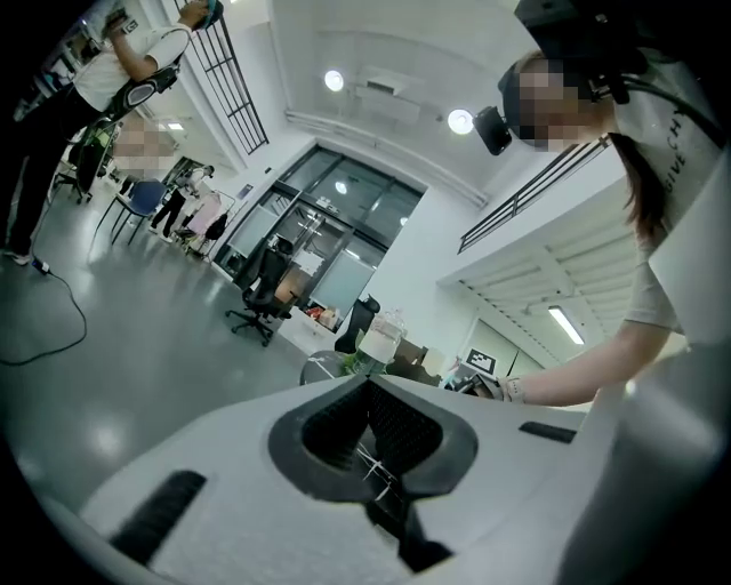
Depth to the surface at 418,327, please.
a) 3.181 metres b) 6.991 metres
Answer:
a
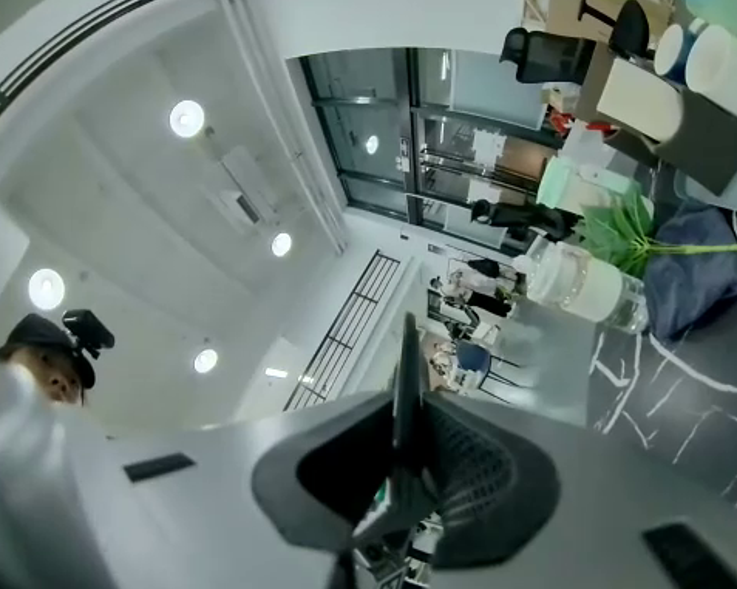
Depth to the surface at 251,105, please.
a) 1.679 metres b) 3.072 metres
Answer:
b
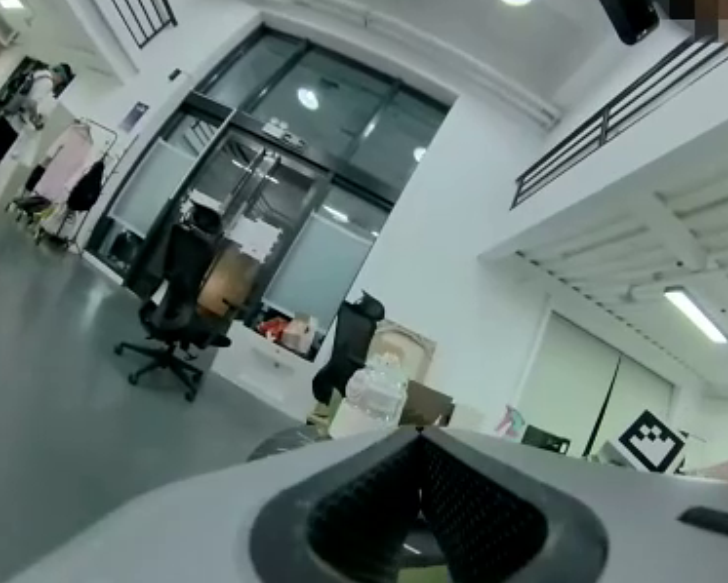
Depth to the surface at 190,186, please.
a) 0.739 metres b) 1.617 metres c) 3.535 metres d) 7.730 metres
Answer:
c
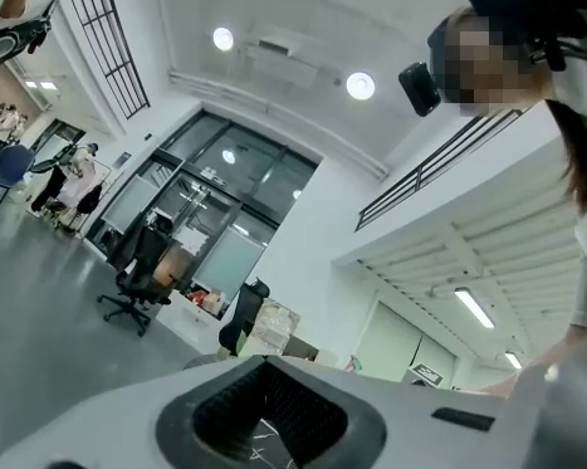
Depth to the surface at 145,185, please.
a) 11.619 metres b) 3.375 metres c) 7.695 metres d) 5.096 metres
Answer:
b
